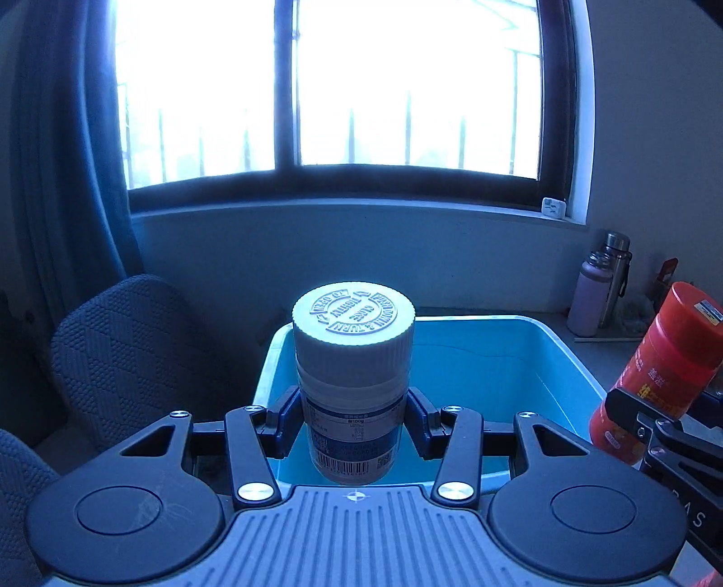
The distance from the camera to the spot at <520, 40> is 64 cm.
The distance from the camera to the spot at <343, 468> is 13 cm.
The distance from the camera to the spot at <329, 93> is 74 cm.
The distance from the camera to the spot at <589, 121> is 60 cm.
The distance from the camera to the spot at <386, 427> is 12 cm.
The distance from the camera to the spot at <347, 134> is 80 cm.
